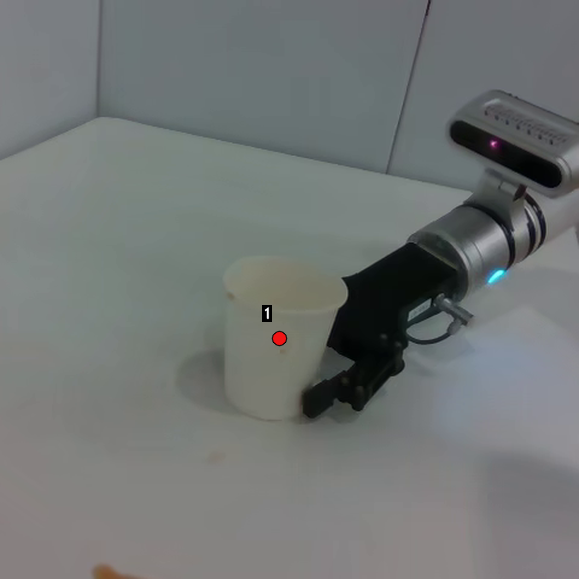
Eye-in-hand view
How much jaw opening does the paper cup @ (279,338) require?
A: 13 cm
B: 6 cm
B
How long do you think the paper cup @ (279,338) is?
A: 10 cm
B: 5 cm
A
